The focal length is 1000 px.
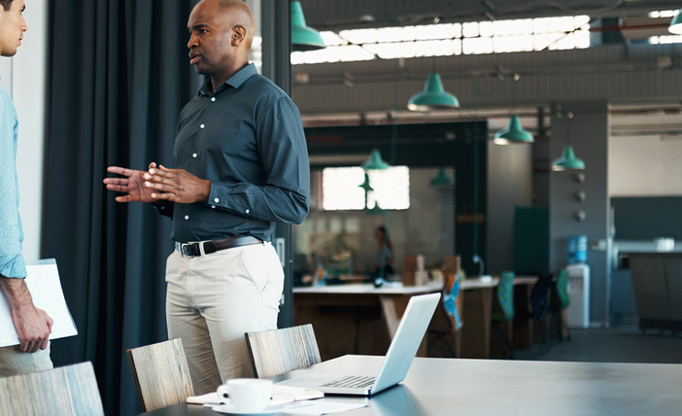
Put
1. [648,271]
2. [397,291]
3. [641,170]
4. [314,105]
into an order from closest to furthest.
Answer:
[397,291] → [648,271] → [314,105] → [641,170]

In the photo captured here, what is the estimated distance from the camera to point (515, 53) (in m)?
13.9

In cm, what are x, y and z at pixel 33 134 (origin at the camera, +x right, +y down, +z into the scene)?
(-141, -34, 447)

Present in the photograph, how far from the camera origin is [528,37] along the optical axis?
13.0 m

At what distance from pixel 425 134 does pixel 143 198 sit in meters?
13.2

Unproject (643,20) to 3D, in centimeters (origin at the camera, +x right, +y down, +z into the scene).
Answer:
(375, -234, 1285)

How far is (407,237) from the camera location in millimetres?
16123

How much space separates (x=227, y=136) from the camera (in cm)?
298

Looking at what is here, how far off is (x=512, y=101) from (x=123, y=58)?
10688mm

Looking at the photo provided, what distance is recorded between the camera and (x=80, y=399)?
1728mm

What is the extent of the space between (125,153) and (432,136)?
37.9 feet

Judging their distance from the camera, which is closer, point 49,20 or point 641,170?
point 49,20

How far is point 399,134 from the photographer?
15.8m

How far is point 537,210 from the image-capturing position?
16067mm

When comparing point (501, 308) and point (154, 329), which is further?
point (501, 308)

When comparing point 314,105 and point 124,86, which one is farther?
point 314,105

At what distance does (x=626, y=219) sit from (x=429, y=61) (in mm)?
7267

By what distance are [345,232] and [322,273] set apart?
6767 millimetres

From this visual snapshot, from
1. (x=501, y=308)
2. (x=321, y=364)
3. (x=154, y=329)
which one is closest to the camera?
(x=321, y=364)

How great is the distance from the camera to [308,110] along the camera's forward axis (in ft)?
51.8

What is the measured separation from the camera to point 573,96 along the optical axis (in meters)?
14.5

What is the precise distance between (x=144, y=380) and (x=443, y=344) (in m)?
7.95

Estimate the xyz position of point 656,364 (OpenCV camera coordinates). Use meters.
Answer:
(0.80, 0.40, 2.66)
